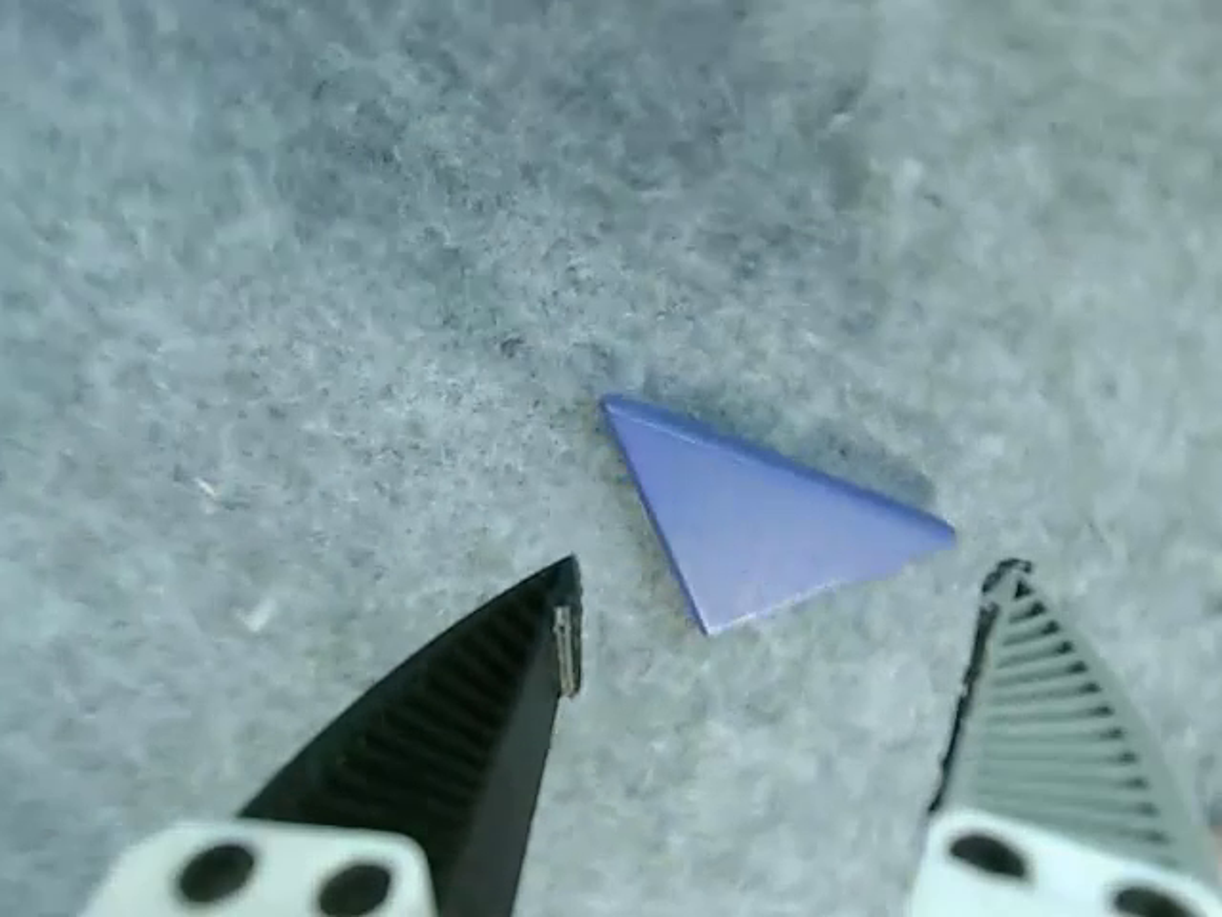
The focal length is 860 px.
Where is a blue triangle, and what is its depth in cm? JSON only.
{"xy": [760, 533], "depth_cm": 15.0}
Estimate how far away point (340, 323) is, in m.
0.145
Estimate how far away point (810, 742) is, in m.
0.172
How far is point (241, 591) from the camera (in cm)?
15.9
